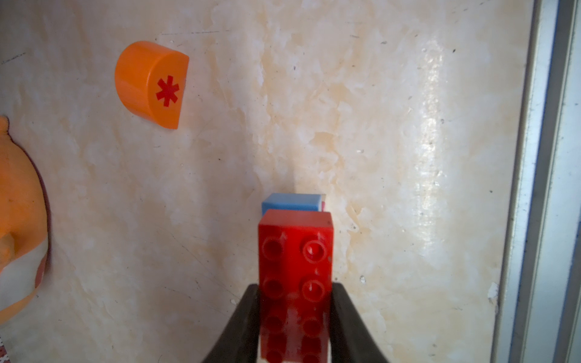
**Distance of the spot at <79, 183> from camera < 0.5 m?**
yes

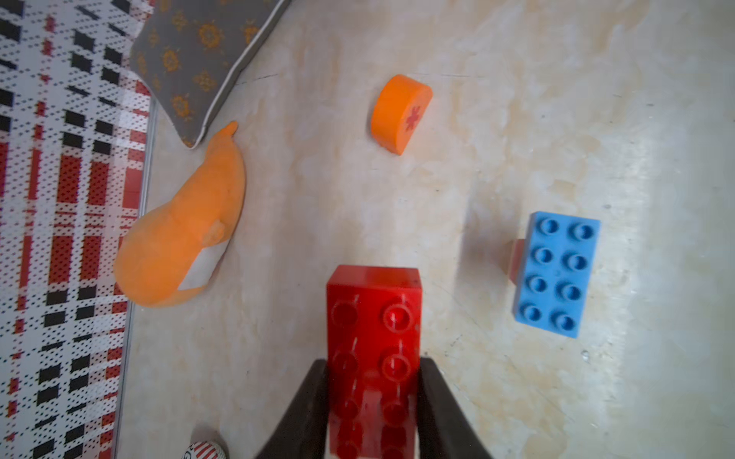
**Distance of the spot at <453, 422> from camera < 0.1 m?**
yes

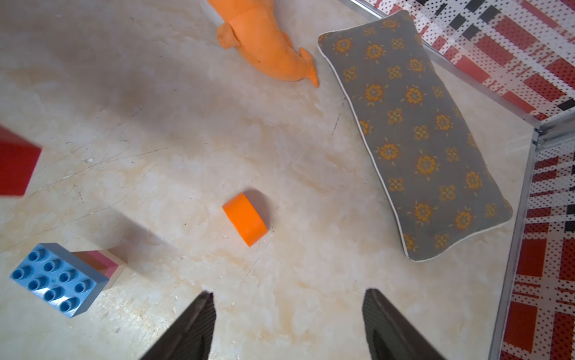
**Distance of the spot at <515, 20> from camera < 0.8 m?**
yes

